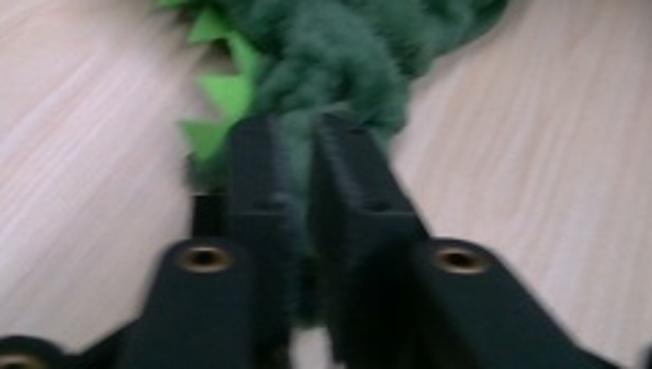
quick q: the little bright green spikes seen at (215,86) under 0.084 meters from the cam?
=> No.
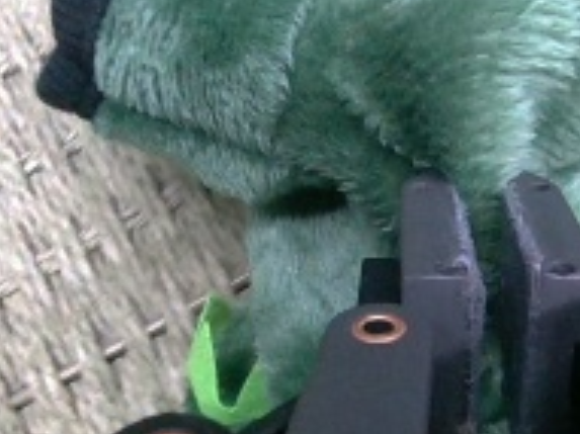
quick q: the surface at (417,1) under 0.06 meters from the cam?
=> No.
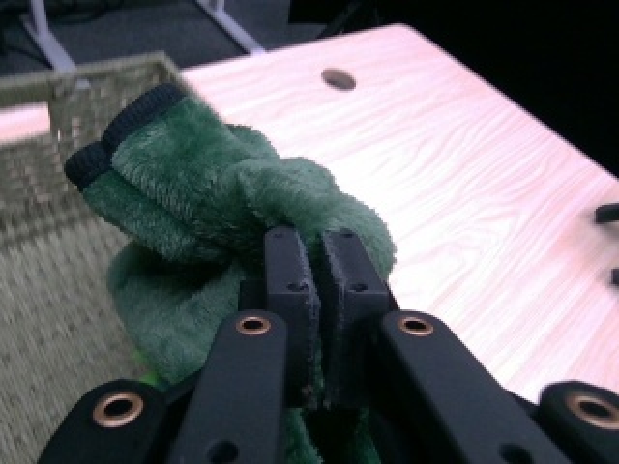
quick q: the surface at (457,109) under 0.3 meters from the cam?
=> No.
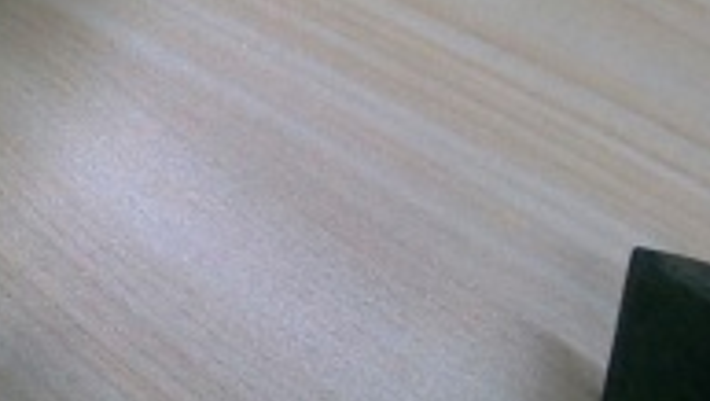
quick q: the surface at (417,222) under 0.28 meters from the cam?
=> Yes.
